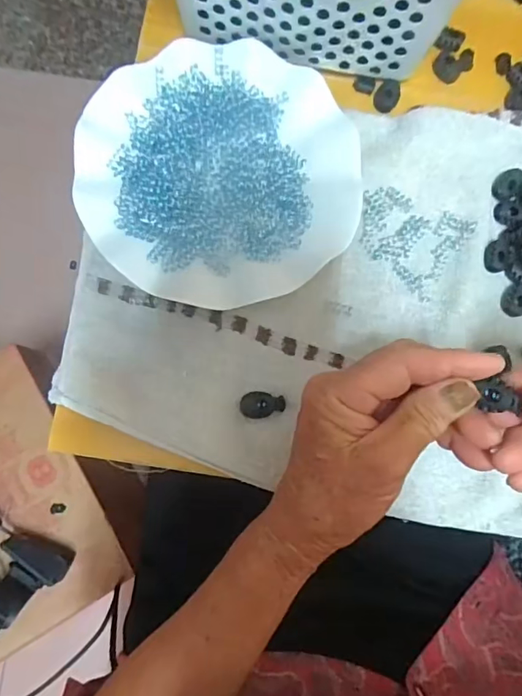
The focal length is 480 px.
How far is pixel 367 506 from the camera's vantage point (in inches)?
8.98

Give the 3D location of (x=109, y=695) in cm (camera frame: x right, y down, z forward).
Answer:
(-8.3, 19.2, 26.7)

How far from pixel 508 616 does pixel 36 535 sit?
47.6 cm

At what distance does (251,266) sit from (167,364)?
0.08m

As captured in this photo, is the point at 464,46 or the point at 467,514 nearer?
the point at 467,514

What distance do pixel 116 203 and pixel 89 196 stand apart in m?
0.02

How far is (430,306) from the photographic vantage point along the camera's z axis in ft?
1.08

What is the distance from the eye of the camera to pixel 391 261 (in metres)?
0.33

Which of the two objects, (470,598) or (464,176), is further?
(470,598)

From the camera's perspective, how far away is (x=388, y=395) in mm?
234

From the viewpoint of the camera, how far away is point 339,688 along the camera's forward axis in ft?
1.05

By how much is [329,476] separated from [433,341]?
0.14 m

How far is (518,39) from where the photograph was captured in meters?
0.37

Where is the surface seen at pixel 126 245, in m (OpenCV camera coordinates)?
(-0.085, -0.065, 0.307)

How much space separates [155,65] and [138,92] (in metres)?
0.02

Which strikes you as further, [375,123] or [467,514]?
[375,123]

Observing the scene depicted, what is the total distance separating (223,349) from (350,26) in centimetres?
22.3

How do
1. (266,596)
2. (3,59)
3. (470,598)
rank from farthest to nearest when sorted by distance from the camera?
(3,59), (470,598), (266,596)

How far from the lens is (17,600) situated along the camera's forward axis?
0.49 m

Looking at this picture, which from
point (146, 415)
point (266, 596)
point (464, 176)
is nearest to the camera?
point (266, 596)

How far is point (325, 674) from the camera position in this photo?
32.6 cm

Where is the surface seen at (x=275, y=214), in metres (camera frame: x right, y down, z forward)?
(0.010, -0.089, 0.323)

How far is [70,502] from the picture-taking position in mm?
559
